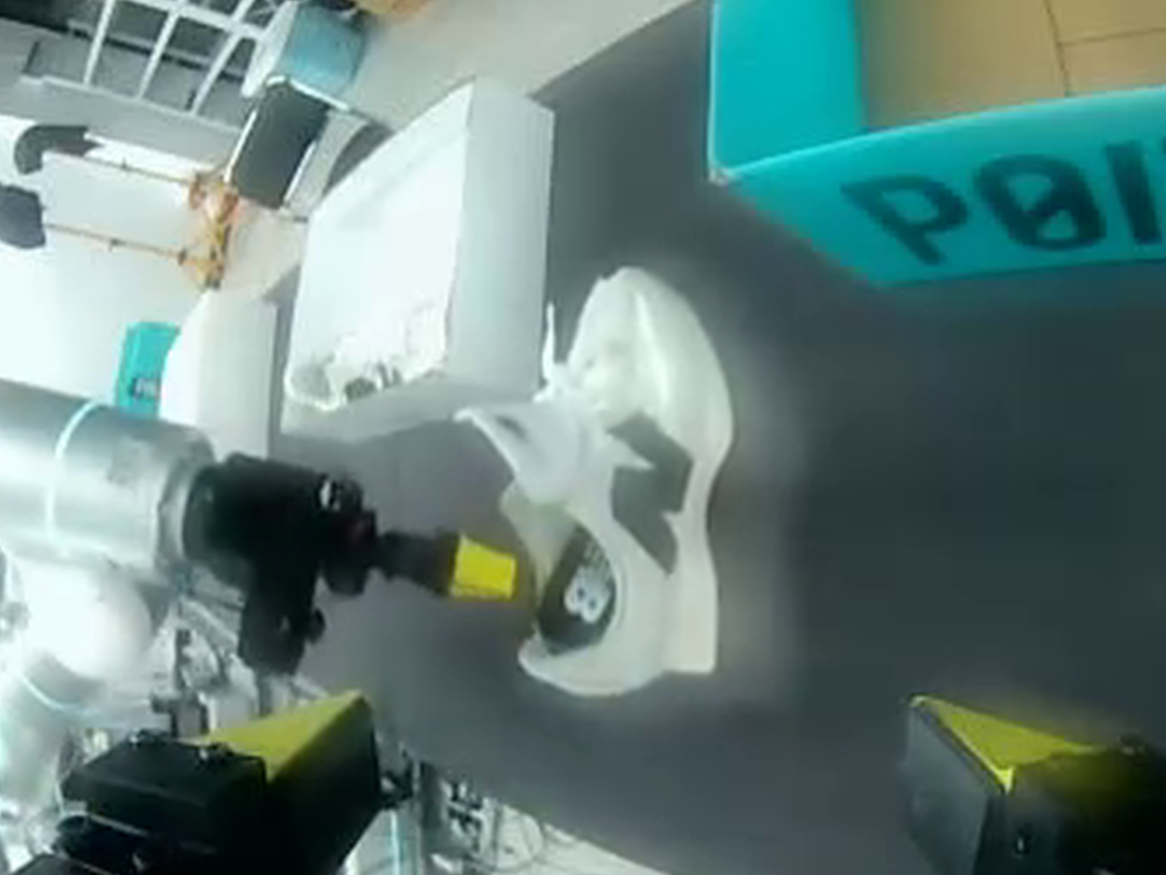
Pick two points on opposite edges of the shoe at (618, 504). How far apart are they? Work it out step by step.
Real size ≈ 24.7 cm
Opposite edges: (574, 324), (660, 674)
Apparent size = sqrt((660 - 574)^2 + (674 - 324)^2) = 360 px
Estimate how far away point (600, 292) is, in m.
0.514
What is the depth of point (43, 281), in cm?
316.1
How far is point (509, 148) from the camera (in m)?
0.632
